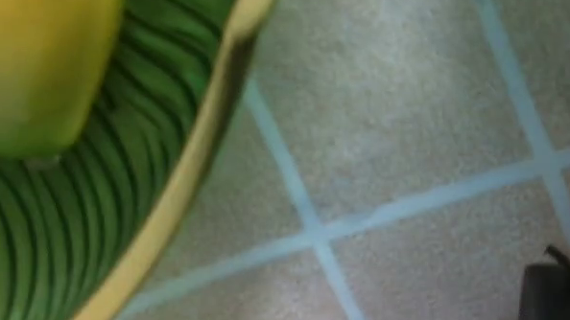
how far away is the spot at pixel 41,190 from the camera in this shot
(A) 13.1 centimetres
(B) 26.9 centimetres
A
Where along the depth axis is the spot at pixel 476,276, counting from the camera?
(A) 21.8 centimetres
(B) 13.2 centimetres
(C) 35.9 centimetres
B
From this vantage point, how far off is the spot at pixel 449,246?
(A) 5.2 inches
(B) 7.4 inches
A
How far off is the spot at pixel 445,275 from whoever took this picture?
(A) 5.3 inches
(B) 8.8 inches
A
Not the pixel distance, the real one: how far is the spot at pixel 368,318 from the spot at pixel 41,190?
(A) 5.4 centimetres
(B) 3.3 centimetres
A
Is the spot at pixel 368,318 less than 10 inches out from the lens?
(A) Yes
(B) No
A
